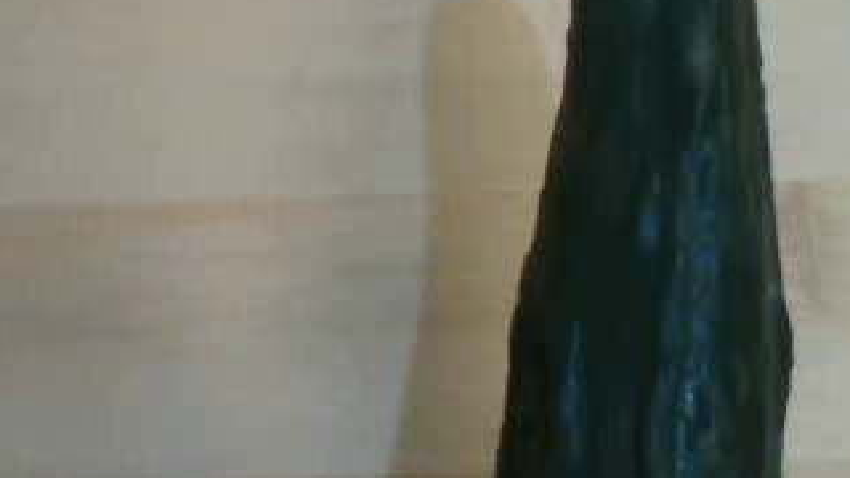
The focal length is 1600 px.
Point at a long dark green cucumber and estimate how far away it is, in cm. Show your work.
Position in the image: (652, 391)
Endpoints: (515, 310), (783, 308)
Size in pixels = √((783 - 515)² + (310 - 308)²) = 268 px
Actual size ≈ 2.7 cm
Depth = focal length × actual size / size in pixels = 1600 × 2.7 / 268 = 16.1 cm
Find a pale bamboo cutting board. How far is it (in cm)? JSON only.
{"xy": [65, 256], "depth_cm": 26.8}
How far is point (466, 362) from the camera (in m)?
0.262
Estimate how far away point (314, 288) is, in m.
0.267
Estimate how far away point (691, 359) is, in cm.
15.9
